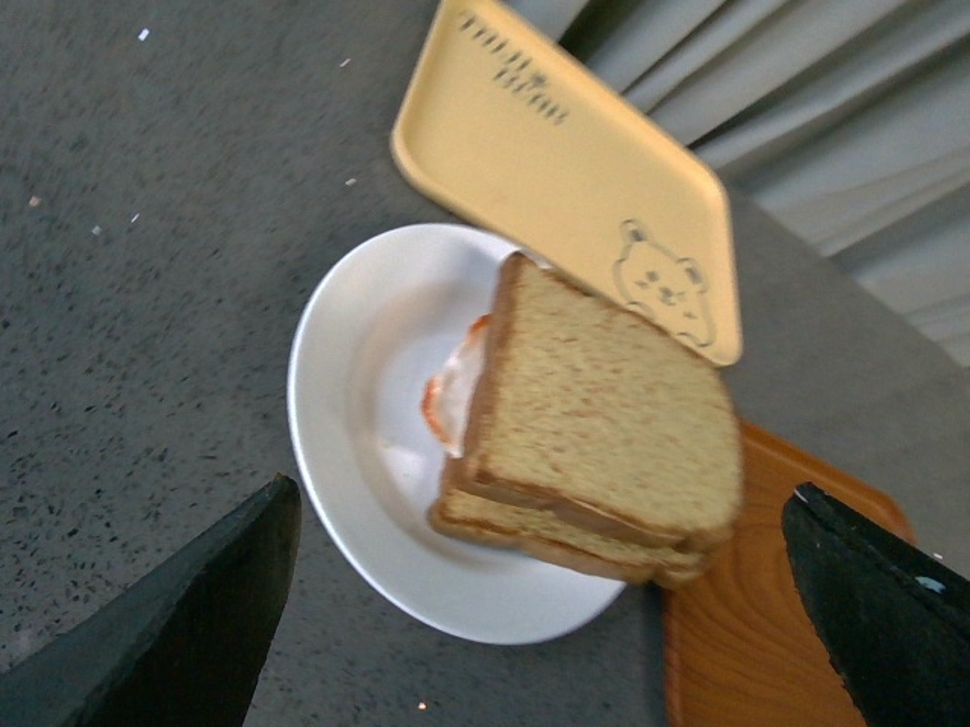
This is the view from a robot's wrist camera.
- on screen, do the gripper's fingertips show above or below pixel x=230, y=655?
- In the camera image, the gripper's fingertips are above pixel x=230, y=655.
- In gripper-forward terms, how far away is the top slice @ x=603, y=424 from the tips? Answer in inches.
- Looks like 5.6 inches.
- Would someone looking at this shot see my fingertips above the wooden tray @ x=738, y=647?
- Yes.
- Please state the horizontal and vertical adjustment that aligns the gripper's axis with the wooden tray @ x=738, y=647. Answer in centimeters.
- You'd move 13.9 centimeters to the right and 24.4 centimeters down.
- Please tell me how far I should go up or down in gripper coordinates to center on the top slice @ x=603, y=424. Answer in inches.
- The TCP, moving up or down in gripper coordinates to center on the top slice @ x=603, y=424, needs to go 3.3 inches down.
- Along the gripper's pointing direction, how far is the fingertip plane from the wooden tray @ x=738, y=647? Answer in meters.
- It's 0.144 meters.
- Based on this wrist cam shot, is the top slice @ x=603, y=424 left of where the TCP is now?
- No.
